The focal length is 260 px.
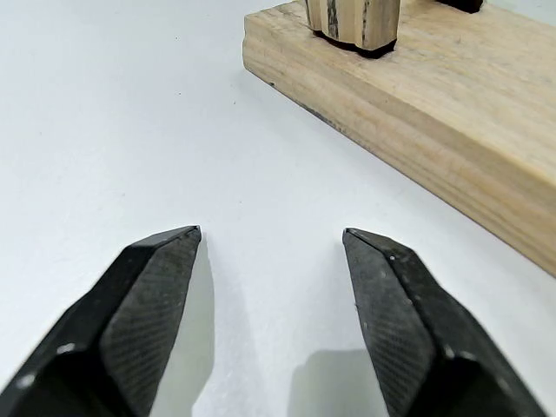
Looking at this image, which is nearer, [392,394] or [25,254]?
[392,394]

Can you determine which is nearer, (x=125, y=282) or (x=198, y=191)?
(x=125, y=282)

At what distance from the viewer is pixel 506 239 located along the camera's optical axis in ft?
0.340

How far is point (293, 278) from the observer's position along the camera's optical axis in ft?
0.324

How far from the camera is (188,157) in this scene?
0.133m

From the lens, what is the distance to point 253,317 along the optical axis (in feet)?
0.300

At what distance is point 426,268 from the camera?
2.52 inches

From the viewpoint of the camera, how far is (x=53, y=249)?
106 mm

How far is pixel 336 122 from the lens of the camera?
14.1cm

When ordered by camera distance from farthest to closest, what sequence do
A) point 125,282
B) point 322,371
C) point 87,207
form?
point 87,207 → point 322,371 → point 125,282

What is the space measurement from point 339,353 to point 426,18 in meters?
0.192

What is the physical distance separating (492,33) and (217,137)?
0.533ft

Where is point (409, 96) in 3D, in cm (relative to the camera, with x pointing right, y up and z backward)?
(5.4, 5.2, -10.9)

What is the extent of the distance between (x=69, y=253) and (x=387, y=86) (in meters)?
0.149

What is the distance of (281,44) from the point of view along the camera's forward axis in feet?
0.474

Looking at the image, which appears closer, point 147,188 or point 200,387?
point 200,387

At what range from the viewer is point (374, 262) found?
0.073 metres

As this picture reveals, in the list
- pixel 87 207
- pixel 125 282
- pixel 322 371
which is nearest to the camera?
pixel 125 282

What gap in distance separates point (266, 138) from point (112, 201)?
8.0cm

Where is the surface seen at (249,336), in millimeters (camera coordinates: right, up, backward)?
(-10, -38, -88)

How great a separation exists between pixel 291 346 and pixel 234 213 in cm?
5.6

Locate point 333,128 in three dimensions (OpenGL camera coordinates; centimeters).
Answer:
(3.0, 5.2, -14.5)

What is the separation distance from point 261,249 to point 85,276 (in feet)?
0.223
